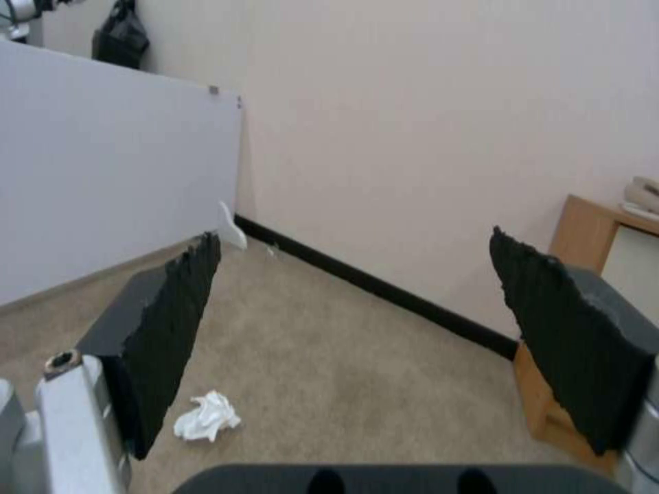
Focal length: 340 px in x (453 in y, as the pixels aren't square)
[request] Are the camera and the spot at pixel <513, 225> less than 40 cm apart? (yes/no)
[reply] No
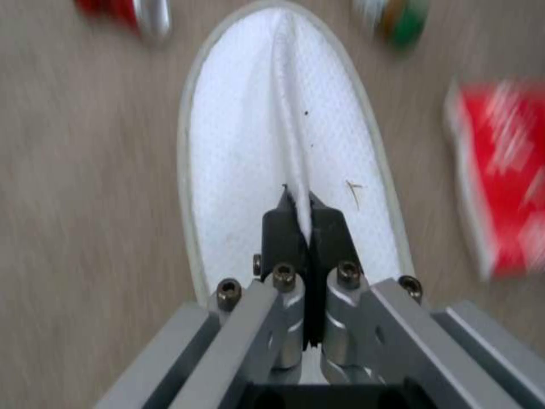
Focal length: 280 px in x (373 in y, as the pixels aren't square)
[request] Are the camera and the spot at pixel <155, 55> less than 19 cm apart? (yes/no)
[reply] No
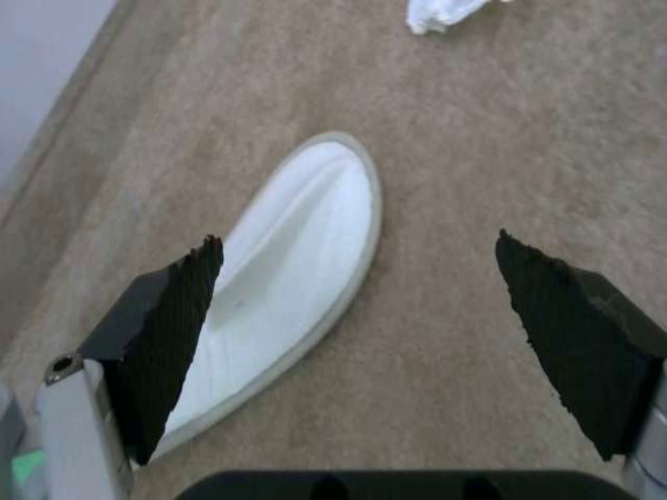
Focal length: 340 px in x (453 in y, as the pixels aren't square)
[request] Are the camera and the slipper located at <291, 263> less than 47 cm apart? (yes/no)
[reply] Yes
